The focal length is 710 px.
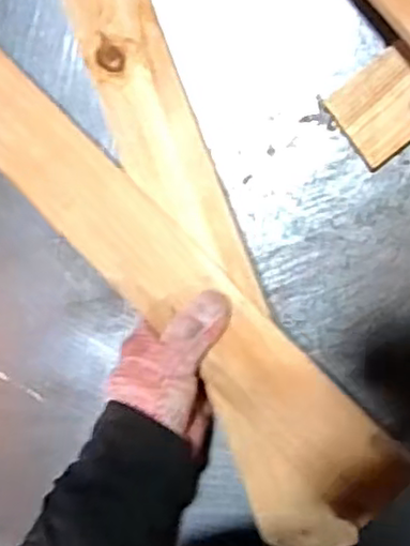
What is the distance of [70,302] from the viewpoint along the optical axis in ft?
1.733

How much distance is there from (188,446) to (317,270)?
0.152 m

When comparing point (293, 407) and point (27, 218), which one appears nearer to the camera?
point (293, 407)

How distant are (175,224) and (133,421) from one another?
0.134m

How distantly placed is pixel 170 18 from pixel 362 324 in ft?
0.854

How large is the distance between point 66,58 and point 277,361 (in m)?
0.265

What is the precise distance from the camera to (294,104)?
49.5cm

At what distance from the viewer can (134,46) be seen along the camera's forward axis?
19.02 inches

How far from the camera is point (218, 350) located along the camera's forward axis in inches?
18.73

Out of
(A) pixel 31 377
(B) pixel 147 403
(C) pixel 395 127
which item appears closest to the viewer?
(B) pixel 147 403

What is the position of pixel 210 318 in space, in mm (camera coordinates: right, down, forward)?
(4, 29, 458)

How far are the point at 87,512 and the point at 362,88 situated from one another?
0.324 metres

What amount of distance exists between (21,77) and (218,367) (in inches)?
9.45

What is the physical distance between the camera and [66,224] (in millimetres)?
487

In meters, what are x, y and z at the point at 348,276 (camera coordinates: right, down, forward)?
(0.104, 0.002, 0.505)

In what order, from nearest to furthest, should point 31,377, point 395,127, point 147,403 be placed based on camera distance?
point 147,403, point 395,127, point 31,377

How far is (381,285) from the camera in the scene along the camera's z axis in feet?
1.651

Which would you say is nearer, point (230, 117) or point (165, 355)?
point (165, 355)

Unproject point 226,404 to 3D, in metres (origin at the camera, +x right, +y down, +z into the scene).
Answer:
(0.015, 0.088, 0.484)

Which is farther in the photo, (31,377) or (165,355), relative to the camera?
(31,377)

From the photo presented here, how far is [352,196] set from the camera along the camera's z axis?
0.498m

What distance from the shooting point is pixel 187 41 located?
50.1 cm

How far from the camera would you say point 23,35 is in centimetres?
51.3
